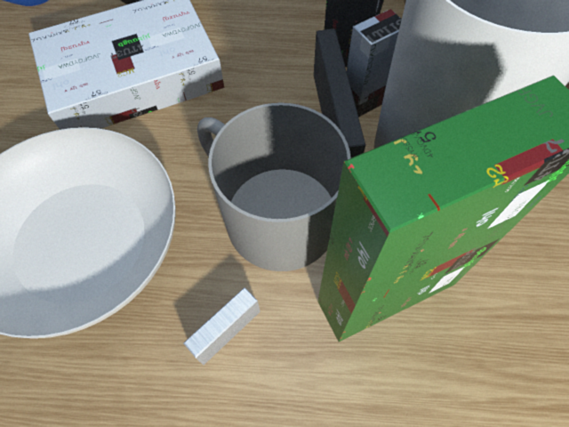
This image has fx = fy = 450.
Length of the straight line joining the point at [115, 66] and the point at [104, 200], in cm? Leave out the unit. 11.7
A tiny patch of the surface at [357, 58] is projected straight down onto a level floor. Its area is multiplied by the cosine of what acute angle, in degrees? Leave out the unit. 90
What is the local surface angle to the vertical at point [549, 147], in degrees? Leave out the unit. 90
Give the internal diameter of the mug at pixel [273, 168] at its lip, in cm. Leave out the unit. 8.4
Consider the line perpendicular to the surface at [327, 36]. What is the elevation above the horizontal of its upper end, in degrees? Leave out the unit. 90
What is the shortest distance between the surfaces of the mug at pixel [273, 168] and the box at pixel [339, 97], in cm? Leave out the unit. 1.0
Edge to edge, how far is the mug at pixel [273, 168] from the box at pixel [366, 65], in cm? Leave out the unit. 7.4
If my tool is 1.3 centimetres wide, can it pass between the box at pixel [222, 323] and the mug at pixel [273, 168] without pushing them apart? yes
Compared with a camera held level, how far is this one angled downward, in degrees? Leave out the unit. 63
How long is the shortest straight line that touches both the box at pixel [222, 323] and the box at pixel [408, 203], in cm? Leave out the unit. 4.2
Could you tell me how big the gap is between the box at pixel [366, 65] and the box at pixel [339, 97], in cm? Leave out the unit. 0.4
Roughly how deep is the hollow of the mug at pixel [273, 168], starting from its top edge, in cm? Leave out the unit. 7.8
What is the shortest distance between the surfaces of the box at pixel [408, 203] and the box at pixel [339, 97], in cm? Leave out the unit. 7.5
